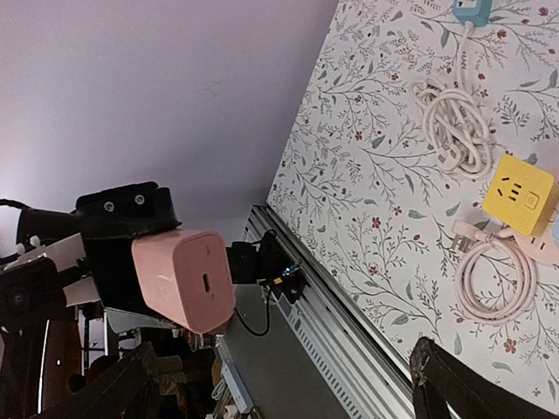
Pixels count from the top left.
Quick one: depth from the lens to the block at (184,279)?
110 millimeters

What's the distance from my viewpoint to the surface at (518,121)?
273 millimeters

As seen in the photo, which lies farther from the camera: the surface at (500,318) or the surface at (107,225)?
the surface at (500,318)

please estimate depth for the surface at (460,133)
323 millimeters

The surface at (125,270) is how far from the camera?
173 millimeters

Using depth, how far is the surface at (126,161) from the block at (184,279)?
627 millimeters

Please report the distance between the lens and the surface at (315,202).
605 millimeters

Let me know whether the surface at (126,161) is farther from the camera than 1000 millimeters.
no

